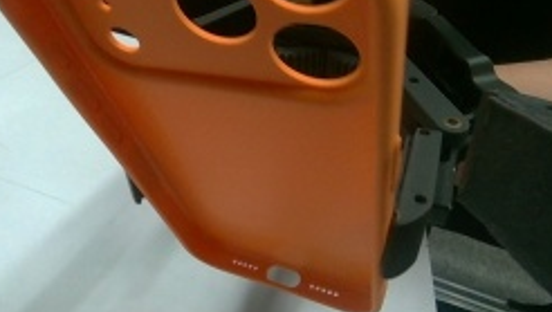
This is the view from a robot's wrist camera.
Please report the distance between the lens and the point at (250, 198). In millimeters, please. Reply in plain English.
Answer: The camera sees the point at (250, 198) at a depth of 144 millimetres.
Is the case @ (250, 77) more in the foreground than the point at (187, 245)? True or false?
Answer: True
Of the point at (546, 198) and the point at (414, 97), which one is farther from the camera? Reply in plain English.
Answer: Looking at the point at (414, 97) and the point at (546, 198), the one further back is the point at (414, 97).
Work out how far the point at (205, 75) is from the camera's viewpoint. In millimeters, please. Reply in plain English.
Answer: From the viewpoint of this photo, the point at (205, 75) is 101 millimetres away.
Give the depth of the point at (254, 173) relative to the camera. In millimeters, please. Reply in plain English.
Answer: The point at (254, 173) has a depth from the camera of 130 millimetres.
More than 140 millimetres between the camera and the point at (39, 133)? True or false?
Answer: True
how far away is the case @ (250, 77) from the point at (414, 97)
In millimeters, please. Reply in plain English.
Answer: Between the point at (414, 97) and the case @ (250, 77), the distance is 81 millimetres.
